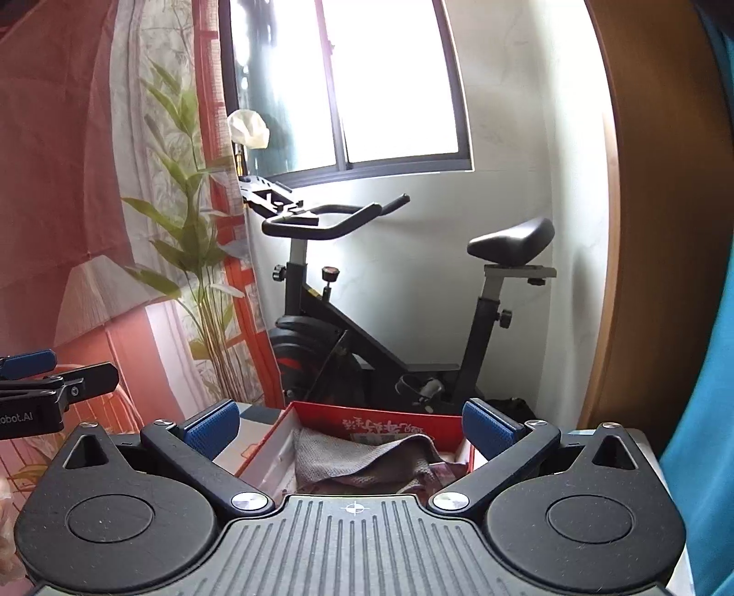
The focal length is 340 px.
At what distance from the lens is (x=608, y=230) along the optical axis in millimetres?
472

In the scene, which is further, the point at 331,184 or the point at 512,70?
the point at 331,184

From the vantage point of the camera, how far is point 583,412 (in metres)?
0.606

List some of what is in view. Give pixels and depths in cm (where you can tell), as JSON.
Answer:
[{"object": "black exercise bike", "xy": [355, 327], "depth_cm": 103.7}, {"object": "green plant", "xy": [193, 257], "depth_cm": 72.2}, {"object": "red cardboard box", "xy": [381, 420], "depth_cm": 51.2}, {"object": "bright window", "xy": [367, 87]}]

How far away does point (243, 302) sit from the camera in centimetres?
90.5

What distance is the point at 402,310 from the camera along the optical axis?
4.122 ft

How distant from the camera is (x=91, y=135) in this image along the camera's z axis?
419 millimetres

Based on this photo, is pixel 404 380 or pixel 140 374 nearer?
pixel 140 374

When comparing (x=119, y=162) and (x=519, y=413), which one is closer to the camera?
(x=119, y=162)

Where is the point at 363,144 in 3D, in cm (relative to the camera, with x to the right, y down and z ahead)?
(4.1, -68.4, 121.4)

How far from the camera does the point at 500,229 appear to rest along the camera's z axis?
40.47 inches

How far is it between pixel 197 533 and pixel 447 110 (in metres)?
1.350

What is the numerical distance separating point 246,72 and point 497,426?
176.0 centimetres

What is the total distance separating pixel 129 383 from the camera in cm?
55.9

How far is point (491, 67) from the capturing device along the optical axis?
2.682ft

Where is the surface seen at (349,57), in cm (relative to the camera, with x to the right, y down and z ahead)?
(-1.0, -103.4, 106.5)

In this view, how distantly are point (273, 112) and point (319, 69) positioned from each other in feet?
0.928

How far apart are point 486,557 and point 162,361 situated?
740mm
